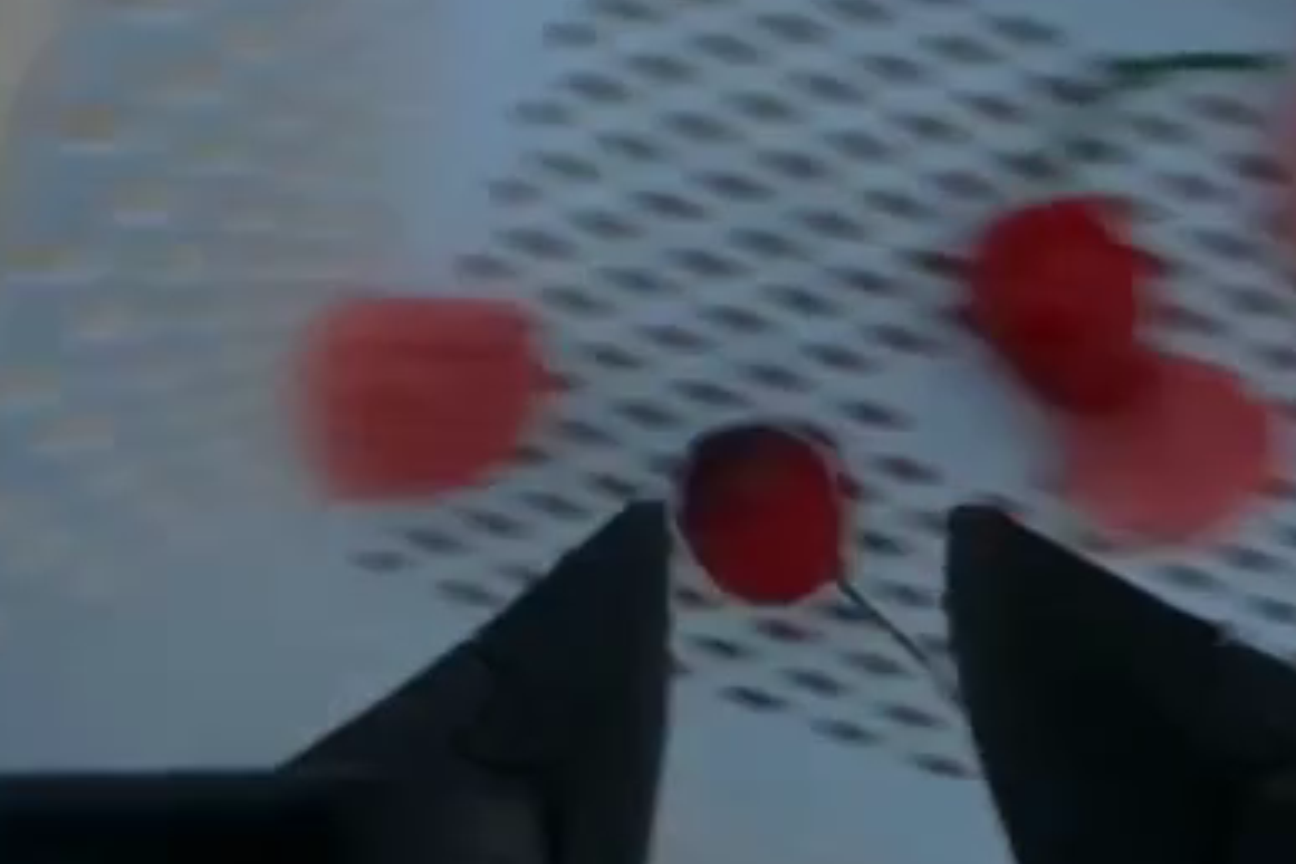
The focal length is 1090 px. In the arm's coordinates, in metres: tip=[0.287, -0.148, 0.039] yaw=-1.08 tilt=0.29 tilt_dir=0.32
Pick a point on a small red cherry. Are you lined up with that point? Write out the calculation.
Small red cherry: at (765, 507)
Spot straight below the gripper: (775, 505)
Gap right in the picture ≈ -0.001 m
Gap up in the picture ≈ 0.000 m
Picture right, in the arm's axes = (cos(yaw), sin(yaw)) = (cos(-1.08), sin(-1.08)) = (0.471, -0.882)
Picture up, in the arm's axes = (-sin(yaw), cos(yaw)) = (0.882, 0.471)
Move = gap right * picture right + gap up * picture up = -0.001 * (0.471, -0.882) + 0.000 * (0.882, 0.471) = (0.000, 0.001) m
Target = tip + move = (0.287, -0.148) + (0.000, 0.001) = (0.287, -0.147) m
Length of the move = sqrt(0.000^2 + 0.001^2) = 0.001 m
Lined up (within 0.02 m)? 0.001 < 0.02, so yes
